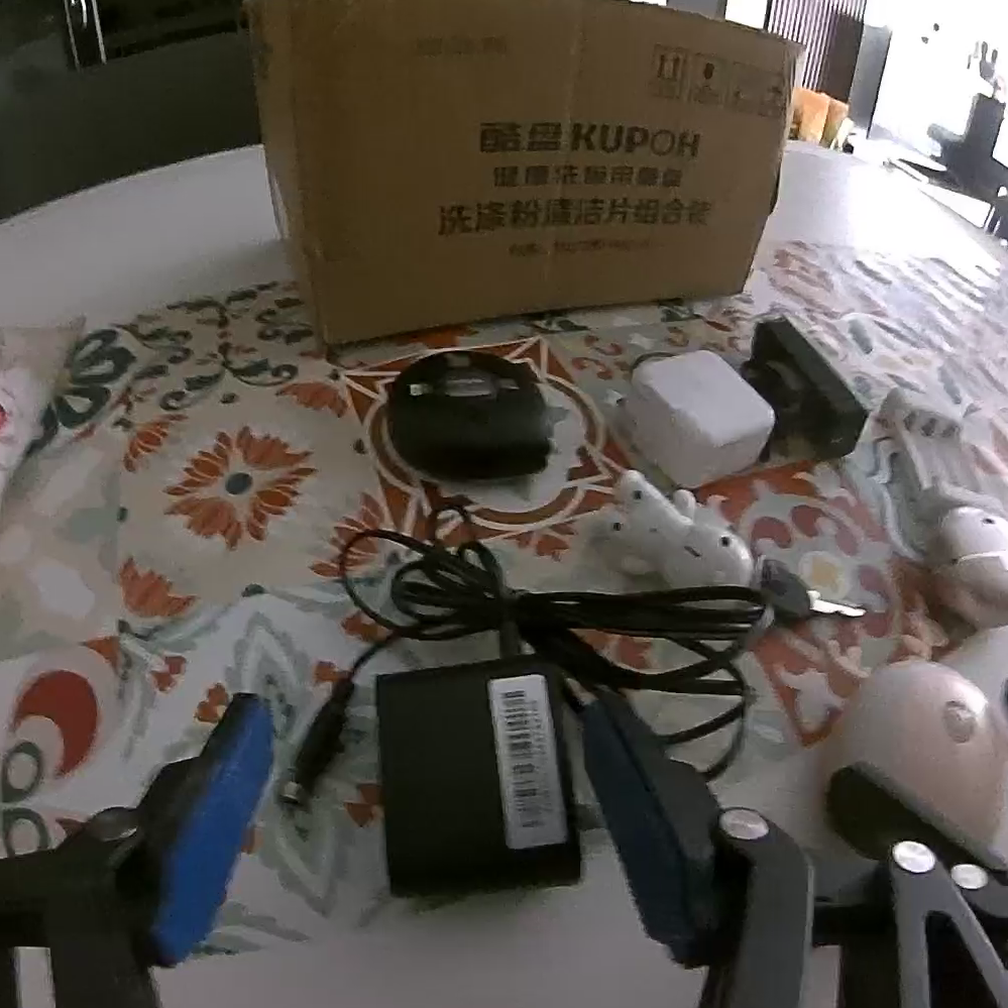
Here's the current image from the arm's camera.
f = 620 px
| deeper of the black power adapter at pixel (471, 742) and the cardboard box | the cardboard box |
| the black power adapter at pixel (471, 742) width across | 39 mm |
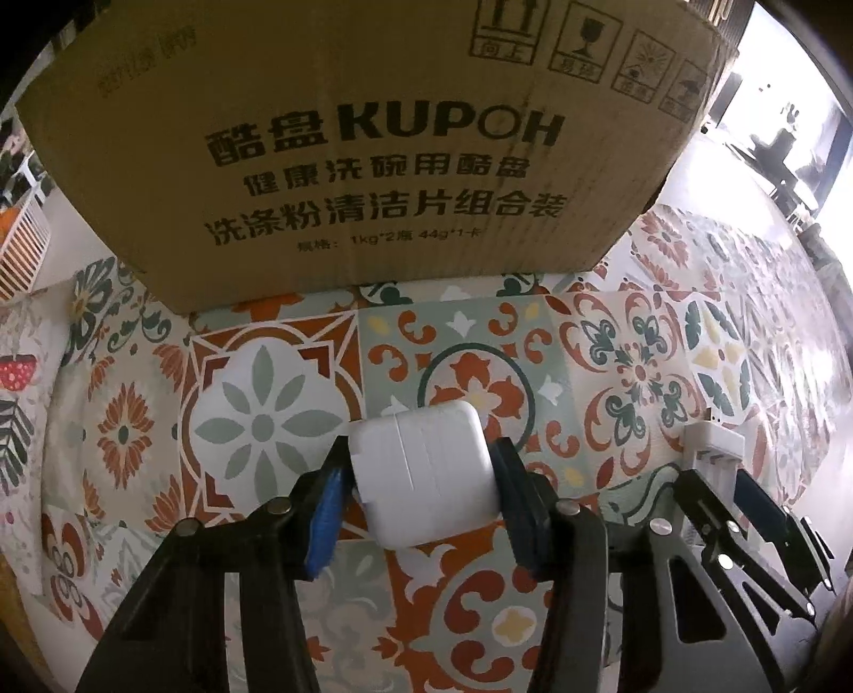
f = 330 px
| deeper of the floral cloth at pixel (202, 417) and the brown cardboard box | the floral cloth |
| the white power adapter at pixel (421, 465) width across | 42 mm |
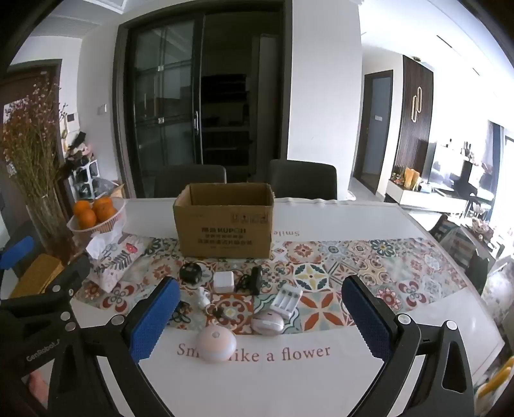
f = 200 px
| the cardboard box at pixel (220, 220) width across | 226 mm |
